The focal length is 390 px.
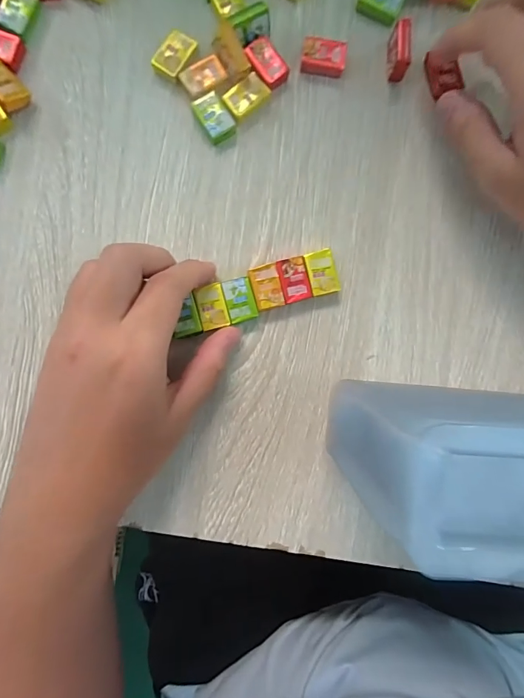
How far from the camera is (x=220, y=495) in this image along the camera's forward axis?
0.769ft

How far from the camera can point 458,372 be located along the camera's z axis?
0.784 feet

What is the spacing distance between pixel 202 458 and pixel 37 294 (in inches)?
5.52

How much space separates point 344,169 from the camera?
237 mm

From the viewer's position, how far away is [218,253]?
235mm

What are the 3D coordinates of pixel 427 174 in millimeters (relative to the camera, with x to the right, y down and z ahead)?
(102, -108, 238)

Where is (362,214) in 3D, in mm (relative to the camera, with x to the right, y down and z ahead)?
(62, -83, 238)

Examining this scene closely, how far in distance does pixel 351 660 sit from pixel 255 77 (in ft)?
1.37

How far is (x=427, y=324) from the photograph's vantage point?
0.24 m

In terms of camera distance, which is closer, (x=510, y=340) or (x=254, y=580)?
(x=510, y=340)

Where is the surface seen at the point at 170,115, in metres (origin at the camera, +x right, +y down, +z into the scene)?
(-0.056, -0.141, 0.234)

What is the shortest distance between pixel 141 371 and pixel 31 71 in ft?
0.65

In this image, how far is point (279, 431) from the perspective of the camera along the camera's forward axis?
236 mm

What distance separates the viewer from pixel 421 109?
23.7 centimetres

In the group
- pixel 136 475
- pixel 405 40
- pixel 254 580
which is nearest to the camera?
pixel 136 475

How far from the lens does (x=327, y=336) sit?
0.777 feet

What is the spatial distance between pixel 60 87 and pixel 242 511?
27.7cm

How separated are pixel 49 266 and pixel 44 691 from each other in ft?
0.79

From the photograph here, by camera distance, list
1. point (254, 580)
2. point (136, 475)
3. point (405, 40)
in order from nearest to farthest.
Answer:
point (136, 475), point (405, 40), point (254, 580)

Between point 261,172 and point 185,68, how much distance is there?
7.2cm

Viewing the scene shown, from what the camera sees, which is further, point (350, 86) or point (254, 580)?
point (254, 580)

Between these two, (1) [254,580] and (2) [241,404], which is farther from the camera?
(1) [254,580]

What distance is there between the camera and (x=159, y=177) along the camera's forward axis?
234 mm
